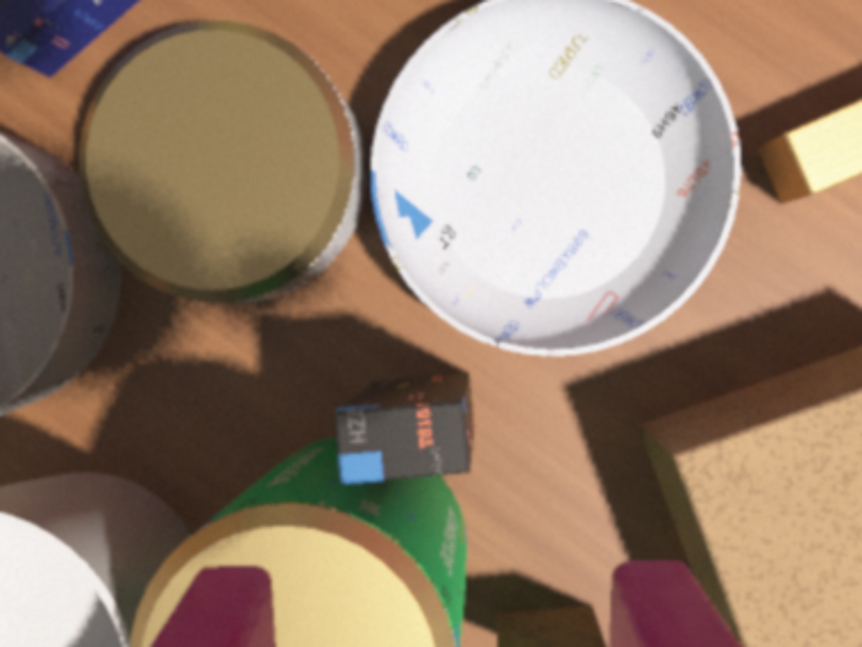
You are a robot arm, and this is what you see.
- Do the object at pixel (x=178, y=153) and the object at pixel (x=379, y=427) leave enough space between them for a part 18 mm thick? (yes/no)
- yes
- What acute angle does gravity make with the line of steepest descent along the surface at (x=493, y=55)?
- 48°
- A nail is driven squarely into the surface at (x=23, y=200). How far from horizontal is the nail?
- 90°
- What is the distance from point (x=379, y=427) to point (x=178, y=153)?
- 111 mm
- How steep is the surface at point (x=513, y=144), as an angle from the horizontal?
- 0°
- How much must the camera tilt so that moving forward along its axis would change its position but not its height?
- 86°
